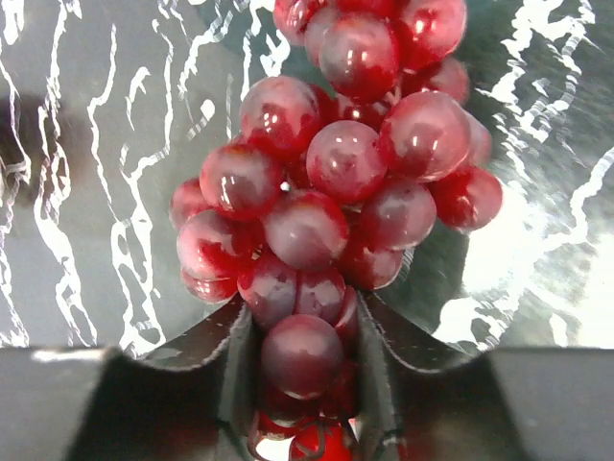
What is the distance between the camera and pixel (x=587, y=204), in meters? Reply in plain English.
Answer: The camera sees pixel (x=587, y=204) at a depth of 0.128 m.
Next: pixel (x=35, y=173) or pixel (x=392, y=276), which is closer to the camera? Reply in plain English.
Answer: Out of pixel (x=35, y=173) and pixel (x=392, y=276), closest to the camera is pixel (x=392, y=276).
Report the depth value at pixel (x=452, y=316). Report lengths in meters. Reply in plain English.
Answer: The depth of pixel (x=452, y=316) is 0.149 m.
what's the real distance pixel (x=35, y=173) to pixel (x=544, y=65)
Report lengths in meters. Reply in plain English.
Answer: From pixel (x=35, y=173) to pixel (x=544, y=65) it is 0.246 m.
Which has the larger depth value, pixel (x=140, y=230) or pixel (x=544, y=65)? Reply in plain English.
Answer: Depth comparison of pixel (x=140, y=230) and pixel (x=544, y=65): the farther is pixel (x=140, y=230).
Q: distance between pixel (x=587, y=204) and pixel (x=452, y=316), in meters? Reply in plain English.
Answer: The vector from pixel (x=587, y=204) to pixel (x=452, y=316) has a length of 0.062 m.
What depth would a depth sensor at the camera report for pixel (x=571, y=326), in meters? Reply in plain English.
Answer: The picture puts pixel (x=571, y=326) at a depth of 0.137 m.
